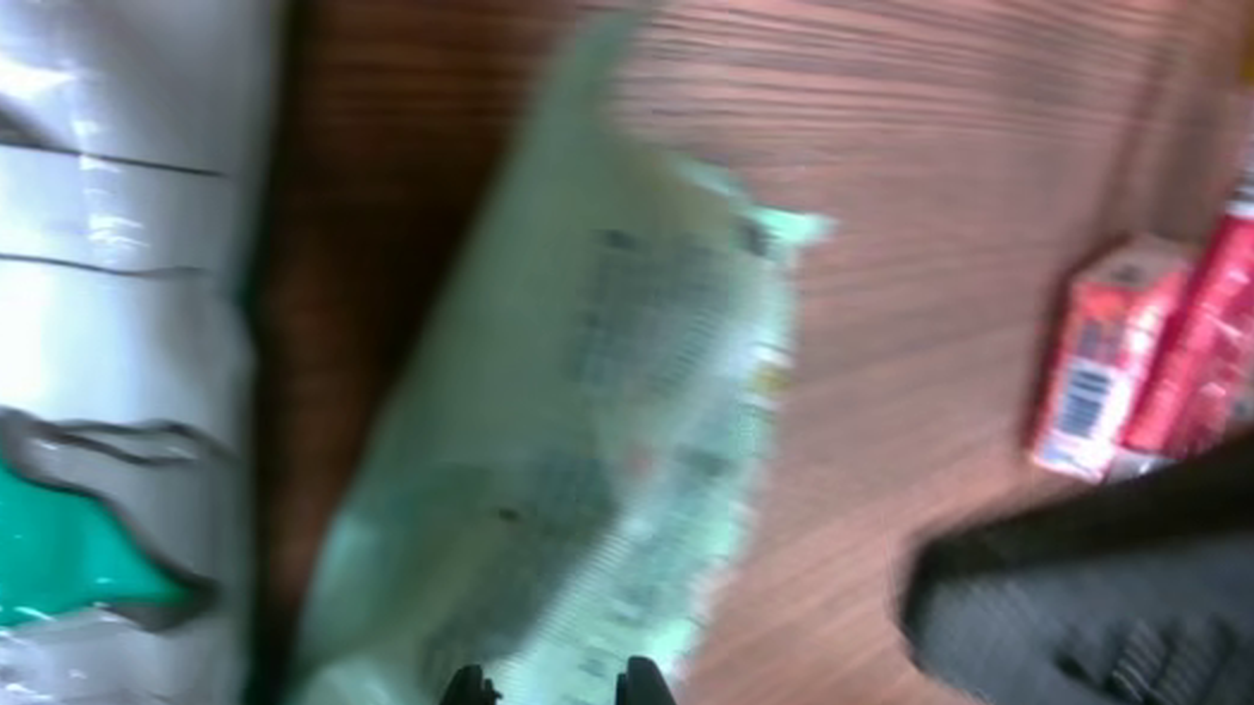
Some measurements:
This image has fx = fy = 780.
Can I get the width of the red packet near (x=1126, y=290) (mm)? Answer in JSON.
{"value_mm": 30}
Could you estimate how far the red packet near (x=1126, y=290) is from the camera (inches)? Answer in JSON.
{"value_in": 9.6}
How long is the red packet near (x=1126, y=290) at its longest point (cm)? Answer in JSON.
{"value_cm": 8.6}
